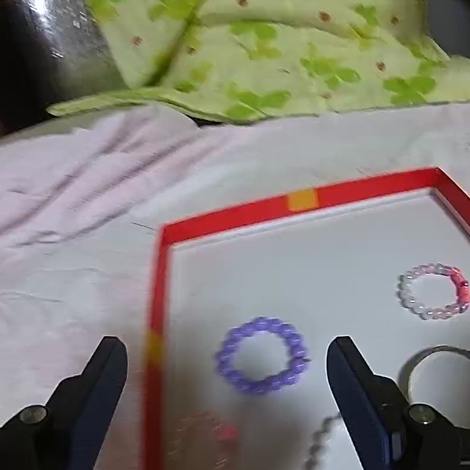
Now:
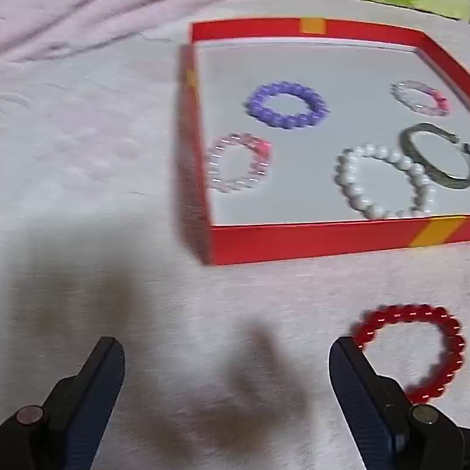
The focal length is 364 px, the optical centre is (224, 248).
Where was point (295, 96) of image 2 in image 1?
[273, 335]
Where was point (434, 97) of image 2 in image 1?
[452, 281]
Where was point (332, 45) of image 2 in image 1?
[329, 216]
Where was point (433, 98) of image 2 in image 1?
[452, 282]
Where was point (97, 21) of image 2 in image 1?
[80, 204]
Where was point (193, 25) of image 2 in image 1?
[165, 227]
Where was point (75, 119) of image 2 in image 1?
[51, 366]
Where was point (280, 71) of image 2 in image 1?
[261, 288]
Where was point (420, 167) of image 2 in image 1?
hidden
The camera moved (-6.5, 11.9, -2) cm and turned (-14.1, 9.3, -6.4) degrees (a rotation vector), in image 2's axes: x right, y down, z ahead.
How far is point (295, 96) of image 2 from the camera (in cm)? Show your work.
Same point in image 1: (273, 335)
Lens distortion: too large to triangulate
Depth: about 26.6 cm
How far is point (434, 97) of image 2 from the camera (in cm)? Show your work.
Same point in image 1: (452, 281)
Lens distortion: too large to triangulate
Depth: about 27.2 cm
